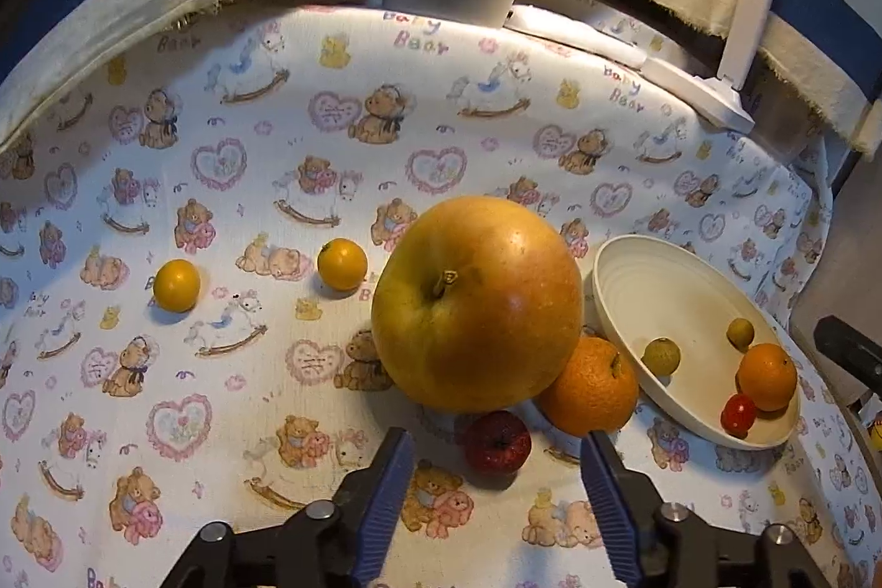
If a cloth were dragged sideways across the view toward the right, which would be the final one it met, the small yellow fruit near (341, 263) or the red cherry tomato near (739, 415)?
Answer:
The red cherry tomato.
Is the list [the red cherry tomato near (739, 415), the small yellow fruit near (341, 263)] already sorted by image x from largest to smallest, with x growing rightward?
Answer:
Yes.
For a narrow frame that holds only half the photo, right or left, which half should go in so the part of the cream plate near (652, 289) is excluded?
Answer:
Left.
